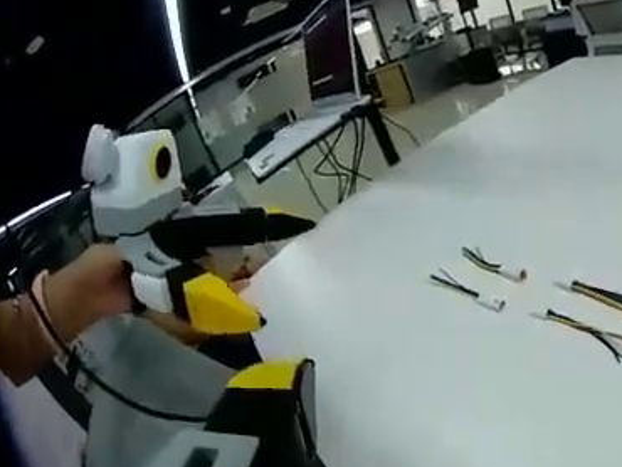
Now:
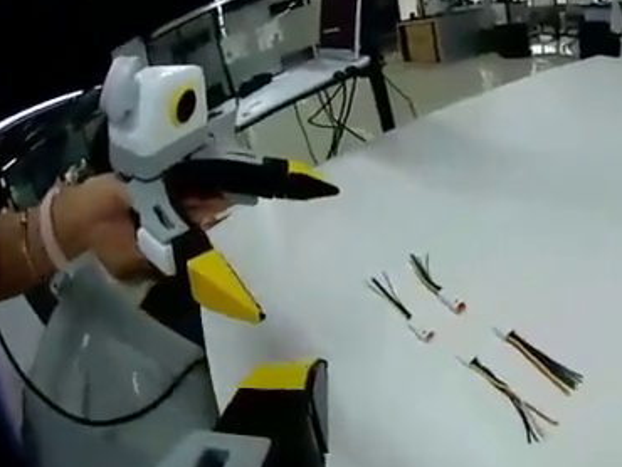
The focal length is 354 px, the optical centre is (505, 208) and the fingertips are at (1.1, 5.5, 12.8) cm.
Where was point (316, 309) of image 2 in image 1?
[384, 312]
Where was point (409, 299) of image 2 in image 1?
[471, 282]
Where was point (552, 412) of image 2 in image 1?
out of view
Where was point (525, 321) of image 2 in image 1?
[582, 271]
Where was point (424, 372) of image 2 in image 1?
[502, 332]
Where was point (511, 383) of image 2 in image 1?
[588, 321]
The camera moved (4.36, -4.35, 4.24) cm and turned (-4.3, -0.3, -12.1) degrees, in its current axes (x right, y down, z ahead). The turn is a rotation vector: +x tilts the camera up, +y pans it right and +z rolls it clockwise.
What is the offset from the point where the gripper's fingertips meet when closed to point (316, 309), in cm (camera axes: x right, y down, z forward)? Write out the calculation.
Same point in image 1: (384, 312)
Lens distortion: too large to triangulate
Estimated depth ~ 29.9 cm
Right of the camera ~ -18.3 cm
Down from the camera ~ 9.9 cm
From the fingertips = (right, down, depth) - fingertips = (-18.3, 9.9, 29.9) - (1.1, 5.5, 12.8) = (-19.4, 4.4, 17.1) cm
Between the fingers? no
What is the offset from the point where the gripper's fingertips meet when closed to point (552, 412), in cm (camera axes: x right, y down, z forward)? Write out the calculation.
Same point in image 1: out of view, so can't triangulate
Estimated depth ~ 20.7 cm
Right of the camera ~ 3.2 cm
Down from the camera ~ 13.7 cm
From the fingertips = (right, down, depth) - fingertips = (3.2, 13.7, 20.7) - (1.1, 5.5, 12.8) = (2.1, 8.2, 7.9) cm
Between the fingers? no
